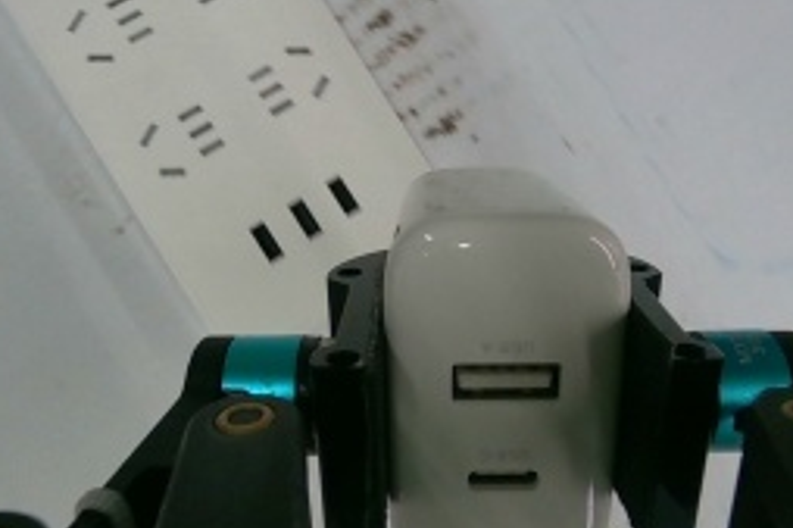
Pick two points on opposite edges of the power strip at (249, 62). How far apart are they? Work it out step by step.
Physical size ≈ 8.5 cm
Endpoints: (103, 157), (329, 12)
Apparent size = sqrt((329 - 103)^2 + (157 - 12)^2) = 269 px
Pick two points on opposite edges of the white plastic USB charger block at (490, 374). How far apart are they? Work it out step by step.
Physical size ≈ 3.1 cm
Endpoints: (391, 374), (619, 374)
Apparent size = 619 - 391 = 228 px
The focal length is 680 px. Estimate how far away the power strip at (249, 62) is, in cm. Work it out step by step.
Depth = focal length * physical size / apparent size = 680 * 8.5 / 269 = 21.5 cm
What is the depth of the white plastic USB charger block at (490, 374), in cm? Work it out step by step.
Depth = focal length * physical size / apparent size = 680 * 3.1 / 228 = 9.2 cm
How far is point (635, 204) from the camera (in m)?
0.258
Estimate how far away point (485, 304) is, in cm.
8.8
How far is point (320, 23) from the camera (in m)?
0.218
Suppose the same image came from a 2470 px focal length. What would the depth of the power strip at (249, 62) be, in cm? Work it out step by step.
Depth = focal length * physical size / apparent size = 2470 * 8.5 / 269 = 78.0 cm
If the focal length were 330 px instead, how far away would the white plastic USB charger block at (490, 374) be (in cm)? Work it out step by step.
Depth = focal length * physical size / apparent size = 330 * 3.1 / 228 = 4.5 cm
